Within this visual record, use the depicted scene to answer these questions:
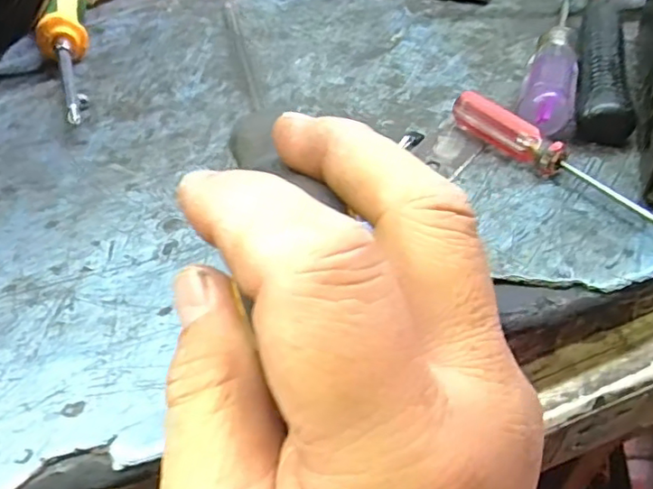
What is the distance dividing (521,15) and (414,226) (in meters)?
0.284

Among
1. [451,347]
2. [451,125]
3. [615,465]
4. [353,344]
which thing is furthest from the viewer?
[615,465]

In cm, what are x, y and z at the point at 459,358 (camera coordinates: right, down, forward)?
(2.8, 2.4, 12.0)

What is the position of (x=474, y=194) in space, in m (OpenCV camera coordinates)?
(0.059, -0.020, 0.228)

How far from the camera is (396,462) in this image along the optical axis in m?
0.099

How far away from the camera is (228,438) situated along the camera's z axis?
0.413ft

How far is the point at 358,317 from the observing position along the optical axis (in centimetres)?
9.9

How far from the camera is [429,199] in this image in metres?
0.127

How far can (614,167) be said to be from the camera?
23.6cm

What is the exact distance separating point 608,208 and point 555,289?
0.167ft

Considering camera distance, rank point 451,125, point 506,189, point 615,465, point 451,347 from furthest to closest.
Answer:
point 615,465, point 451,125, point 506,189, point 451,347

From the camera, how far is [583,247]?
0.202 m

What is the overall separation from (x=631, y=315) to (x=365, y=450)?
0.152 m

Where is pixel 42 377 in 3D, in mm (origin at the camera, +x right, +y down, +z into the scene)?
(-82, 39, 182)

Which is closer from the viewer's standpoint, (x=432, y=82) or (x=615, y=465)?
(x=432, y=82)

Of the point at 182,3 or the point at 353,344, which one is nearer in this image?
the point at 353,344

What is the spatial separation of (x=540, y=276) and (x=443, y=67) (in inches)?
6.19

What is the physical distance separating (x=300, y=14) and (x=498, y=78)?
0.445 feet

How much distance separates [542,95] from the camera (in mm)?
241

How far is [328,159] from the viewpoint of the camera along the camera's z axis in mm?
144

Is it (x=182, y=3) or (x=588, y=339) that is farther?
(x=182, y=3)

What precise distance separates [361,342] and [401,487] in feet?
0.085

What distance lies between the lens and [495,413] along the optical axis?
0.375ft
